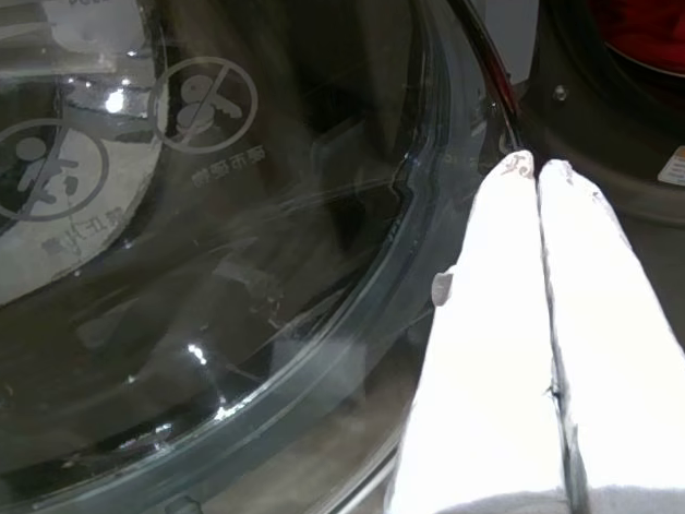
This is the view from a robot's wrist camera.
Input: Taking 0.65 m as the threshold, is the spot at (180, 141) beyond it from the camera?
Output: No.
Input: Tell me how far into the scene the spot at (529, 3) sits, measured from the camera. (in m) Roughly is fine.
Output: Estimated at 0.38 m.
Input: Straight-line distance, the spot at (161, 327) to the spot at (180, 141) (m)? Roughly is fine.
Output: Roughly 0.12 m.
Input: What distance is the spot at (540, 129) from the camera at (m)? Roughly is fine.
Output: Around 0.53 m.
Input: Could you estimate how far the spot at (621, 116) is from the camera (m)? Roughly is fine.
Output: Roughly 0.54 m.
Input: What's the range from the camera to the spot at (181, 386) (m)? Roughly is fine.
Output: The depth is 0.46 m.
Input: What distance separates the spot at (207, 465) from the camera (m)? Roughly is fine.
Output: I'd estimate 0.47 m.
